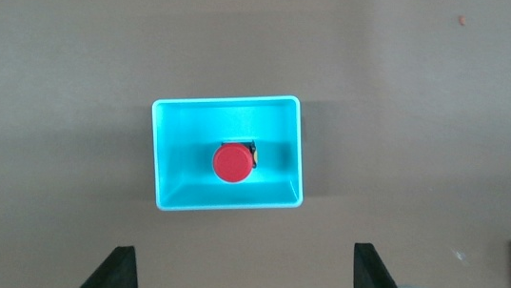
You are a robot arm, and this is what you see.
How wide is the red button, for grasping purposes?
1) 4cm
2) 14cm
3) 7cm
1

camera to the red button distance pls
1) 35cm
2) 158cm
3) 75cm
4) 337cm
1

